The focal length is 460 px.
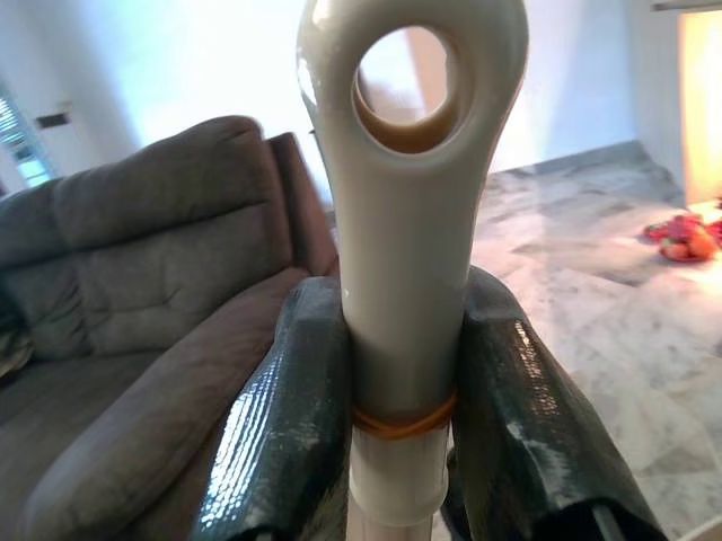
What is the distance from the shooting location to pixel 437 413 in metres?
0.08

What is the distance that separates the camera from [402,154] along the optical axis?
61 millimetres

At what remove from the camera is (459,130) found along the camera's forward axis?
0.06 metres

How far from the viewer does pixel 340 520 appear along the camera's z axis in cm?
6.4

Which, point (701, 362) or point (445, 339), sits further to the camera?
point (701, 362)

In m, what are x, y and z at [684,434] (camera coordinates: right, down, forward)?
(0.702, 0.360, 1.001)

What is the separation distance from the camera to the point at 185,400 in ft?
2.64

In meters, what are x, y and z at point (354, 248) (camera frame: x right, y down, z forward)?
(-0.001, -0.003, 0.069)

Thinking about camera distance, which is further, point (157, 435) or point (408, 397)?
point (157, 435)

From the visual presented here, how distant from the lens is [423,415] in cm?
8.1

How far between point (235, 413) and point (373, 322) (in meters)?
0.02

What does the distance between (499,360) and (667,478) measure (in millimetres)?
1120

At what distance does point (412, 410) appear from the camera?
0.265ft

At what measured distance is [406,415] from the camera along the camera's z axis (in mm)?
81

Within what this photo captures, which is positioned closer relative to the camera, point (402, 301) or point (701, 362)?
point (402, 301)

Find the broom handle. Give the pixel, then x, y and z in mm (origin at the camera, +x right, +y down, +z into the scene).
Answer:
(408,203), at (6, -9, 61)

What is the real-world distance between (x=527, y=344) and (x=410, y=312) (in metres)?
0.02
